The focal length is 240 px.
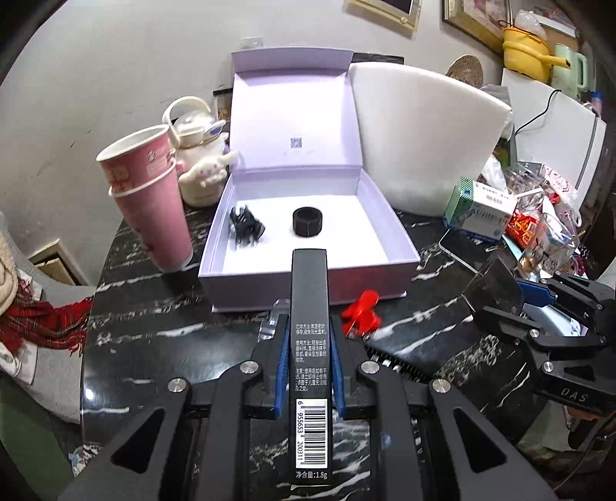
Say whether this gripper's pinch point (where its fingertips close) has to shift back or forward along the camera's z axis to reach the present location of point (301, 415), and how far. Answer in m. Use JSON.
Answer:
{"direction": "back", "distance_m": 0.048}

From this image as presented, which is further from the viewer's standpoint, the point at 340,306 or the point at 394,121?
the point at 394,121

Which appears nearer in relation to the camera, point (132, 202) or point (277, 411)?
point (277, 411)

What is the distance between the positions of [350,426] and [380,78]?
46.1cm

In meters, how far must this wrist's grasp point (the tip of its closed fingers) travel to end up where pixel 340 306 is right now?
0.13

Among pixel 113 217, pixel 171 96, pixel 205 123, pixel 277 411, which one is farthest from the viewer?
pixel 113 217

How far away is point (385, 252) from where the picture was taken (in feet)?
1.00

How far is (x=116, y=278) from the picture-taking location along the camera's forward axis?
0.881 feet

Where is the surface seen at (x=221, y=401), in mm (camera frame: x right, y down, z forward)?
(-27, 43, 60)

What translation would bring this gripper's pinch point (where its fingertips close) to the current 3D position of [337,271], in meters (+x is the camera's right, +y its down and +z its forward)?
(0.028, -0.025, 0.086)

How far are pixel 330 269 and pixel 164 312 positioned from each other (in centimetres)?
19.8

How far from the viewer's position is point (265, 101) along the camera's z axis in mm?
346

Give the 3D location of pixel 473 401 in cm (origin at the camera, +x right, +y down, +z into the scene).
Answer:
(17.1, 14.4, 16.5)

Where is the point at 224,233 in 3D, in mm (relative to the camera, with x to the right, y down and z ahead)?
(-109, -36, 298)

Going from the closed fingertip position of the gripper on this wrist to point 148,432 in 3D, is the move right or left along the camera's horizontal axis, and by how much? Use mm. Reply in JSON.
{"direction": "left", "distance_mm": 48}

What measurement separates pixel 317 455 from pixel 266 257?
0.25 meters

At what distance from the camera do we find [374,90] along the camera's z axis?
311 millimetres

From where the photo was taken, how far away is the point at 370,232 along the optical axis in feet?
1.10

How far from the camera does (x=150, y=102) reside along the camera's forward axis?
0.39 m

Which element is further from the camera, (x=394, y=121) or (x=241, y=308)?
(x=394, y=121)

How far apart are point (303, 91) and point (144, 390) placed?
19.69 inches

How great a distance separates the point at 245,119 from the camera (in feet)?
1.14

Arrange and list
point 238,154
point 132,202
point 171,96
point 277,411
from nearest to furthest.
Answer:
point 277,411, point 132,202, point 238,154, point 171,96

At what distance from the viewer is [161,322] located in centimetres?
22.8

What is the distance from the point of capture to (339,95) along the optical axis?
356 mm

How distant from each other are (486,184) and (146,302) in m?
0.59

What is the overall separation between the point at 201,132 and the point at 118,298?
0.27 m
